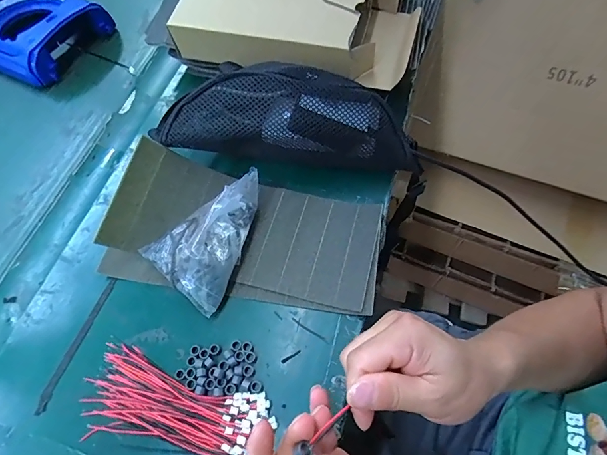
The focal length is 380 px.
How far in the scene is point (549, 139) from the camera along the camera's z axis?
34.21 inches

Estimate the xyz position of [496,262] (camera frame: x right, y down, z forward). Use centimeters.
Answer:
(42.4, 7.7, 83.4)

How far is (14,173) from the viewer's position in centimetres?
50.4

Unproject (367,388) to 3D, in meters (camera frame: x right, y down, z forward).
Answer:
(0.038, 0.096, 0.226)

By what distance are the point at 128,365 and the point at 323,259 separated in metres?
0.22

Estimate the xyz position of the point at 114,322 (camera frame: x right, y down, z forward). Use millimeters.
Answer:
(-196, 99, 394)

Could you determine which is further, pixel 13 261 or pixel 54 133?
pixel 54 133

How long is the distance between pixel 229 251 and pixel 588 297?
34.4 cm

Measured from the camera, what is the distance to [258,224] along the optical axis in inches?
16.86

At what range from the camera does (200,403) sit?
1.103 ft

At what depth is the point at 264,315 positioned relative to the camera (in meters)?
0.38

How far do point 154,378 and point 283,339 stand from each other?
12.5cm

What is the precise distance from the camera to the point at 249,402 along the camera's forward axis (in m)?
0.34

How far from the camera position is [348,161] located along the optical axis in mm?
434

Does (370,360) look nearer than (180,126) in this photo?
Yes

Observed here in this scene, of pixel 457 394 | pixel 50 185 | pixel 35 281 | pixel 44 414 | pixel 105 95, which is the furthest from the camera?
pixel 105 95

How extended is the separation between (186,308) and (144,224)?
0.10m

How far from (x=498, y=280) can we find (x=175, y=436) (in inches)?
30.27

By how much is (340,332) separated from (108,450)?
9.07 inches

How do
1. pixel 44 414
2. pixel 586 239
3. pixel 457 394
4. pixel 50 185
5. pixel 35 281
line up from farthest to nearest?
pixel 586 239
pixel 50 185
pixel 35 281
pixel 44 414
pixel 457 394

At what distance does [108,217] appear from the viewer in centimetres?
39.2

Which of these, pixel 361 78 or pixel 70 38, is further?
pixel 70 38

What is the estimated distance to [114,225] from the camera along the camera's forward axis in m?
0.40
